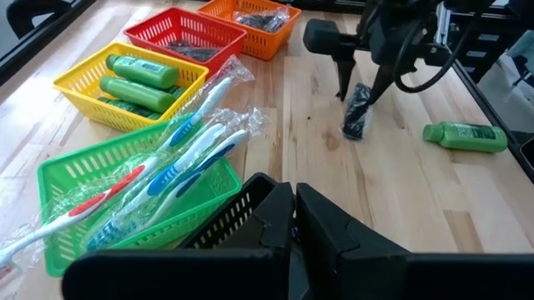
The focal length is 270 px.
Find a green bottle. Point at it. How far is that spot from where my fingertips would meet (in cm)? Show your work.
Where the fingertips would meet: at (293, 199), depth: about 11.0 cm
Green bottle: at (459, 136), depth: about 35.7 cm
Ahead = object depth - fingertip depth = 35.7 - 11.0 = 24.7 cm
Right of the fingertips: about 24.4 cm
Down from the fingertips: about -4.1 cm
Distance = sqrt(ahead^2 + right^2 + down^2) = sqrt(24.7^2 + 24.4^2 + (-4.1)^2) = 35.0 cm
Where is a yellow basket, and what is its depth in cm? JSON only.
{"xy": [77, 83], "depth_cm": 34.3}
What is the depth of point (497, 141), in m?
0.354
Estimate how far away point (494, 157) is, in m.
0.367
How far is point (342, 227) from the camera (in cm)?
6.8
